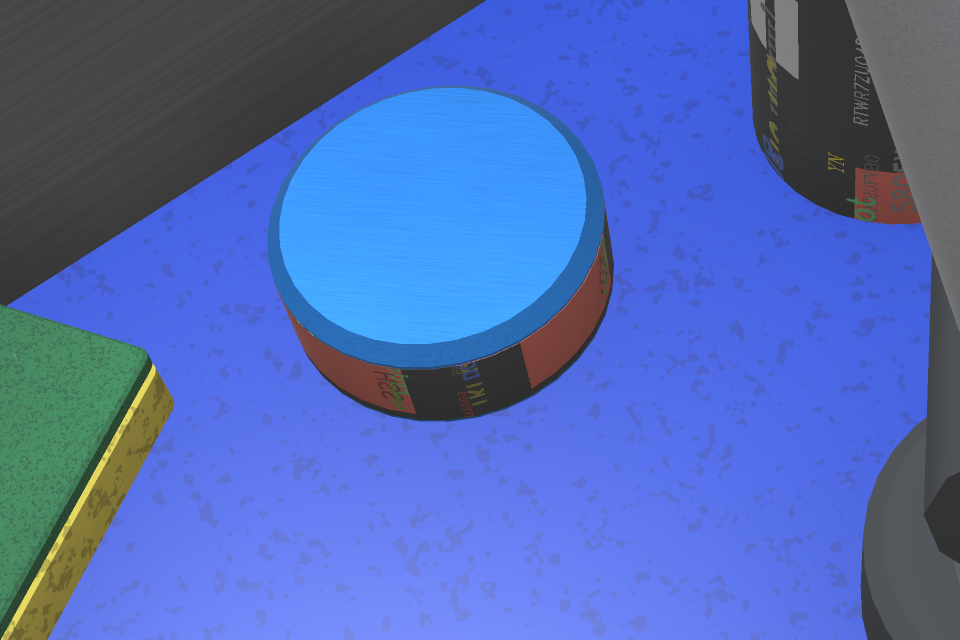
What is the depth value of the can at [443, 252]? [mm] No need to be exact. The camera sees the can at [443, 252] at a depth of 472 millimeters.
From the camera's viewpoint, is pixel [202, 167] closer in than pixel [806, 58]? No.
I'm wondering how far pixel [742, 87] is from the can at [443, 252]. [mm] No need to be exact. The real-world distance between the can at [443, 252] and pixel [742, 87] is approximately 109 millimeters.
In this picture, how far from the camera is pixel [387, 380]? [mm] No need to be exact. Looking through the camera, pixel [387, 380] is about 469 millimeters away.
